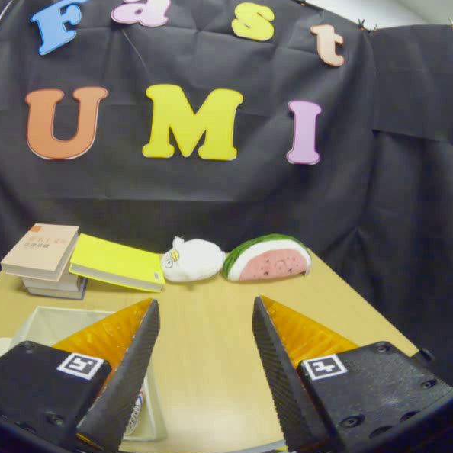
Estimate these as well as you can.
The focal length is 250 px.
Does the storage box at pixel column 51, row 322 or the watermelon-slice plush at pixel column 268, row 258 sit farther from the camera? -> I think the watermelon-slice plush.
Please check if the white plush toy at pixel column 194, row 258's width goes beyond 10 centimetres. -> yep
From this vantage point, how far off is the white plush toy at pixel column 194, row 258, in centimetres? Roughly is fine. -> The white plush toy at pixel column 194, row 258 sits about 66 centimetres away.
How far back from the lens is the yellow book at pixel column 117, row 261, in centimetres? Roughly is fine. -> Depth: 61 centimetres.
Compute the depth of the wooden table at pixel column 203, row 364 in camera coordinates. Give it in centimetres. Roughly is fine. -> About 38 centimetres.
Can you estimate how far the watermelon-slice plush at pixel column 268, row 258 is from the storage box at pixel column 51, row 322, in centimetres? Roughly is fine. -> ~58 centimetres
